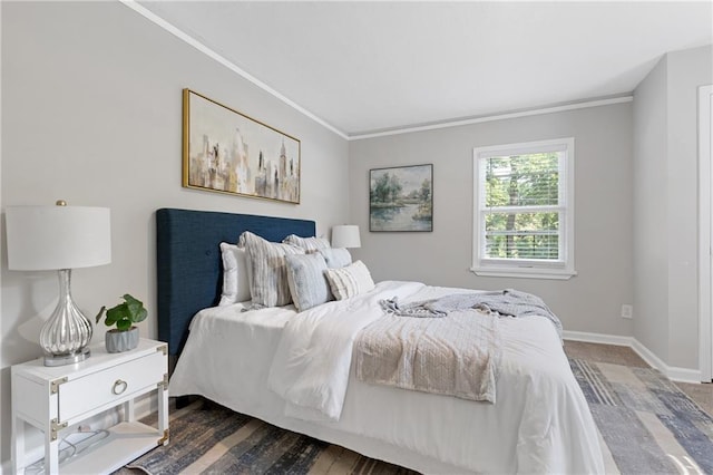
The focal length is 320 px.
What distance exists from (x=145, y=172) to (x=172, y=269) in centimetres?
64

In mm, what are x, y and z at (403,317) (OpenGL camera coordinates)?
(280, -472, -1916)

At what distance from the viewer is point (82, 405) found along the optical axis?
139cm

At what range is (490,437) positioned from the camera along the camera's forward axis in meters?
1.28

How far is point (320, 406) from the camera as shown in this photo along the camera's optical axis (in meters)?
1.52

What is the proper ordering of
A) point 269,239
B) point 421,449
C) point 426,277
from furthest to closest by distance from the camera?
1. point 426,277
2. point 269,239
3. point 421,449

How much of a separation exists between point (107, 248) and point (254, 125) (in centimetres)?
170

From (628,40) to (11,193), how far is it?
3927 millimetres

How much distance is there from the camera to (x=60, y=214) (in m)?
1.35

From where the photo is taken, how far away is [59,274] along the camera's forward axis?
153 centimetres

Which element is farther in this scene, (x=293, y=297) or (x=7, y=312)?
(x=293, y=297)

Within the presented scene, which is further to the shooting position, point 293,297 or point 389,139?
point 389,139

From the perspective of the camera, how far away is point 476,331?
5.32 feet

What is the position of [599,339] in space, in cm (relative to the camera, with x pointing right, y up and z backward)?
(256, -107, -340)

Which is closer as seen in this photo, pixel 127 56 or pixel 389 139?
pixel 127 56

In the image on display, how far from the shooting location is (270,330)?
1845mm

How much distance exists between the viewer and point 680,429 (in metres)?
1.87

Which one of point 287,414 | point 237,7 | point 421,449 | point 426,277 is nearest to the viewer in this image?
point 421,449

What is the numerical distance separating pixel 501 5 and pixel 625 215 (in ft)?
8.50

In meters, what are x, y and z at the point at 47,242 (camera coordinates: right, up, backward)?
(-1.28, -0.02, -1.34)

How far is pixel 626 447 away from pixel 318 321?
1762 millimetres

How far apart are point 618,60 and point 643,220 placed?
1438mm

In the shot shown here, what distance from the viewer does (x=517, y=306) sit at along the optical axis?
2078 millimetres
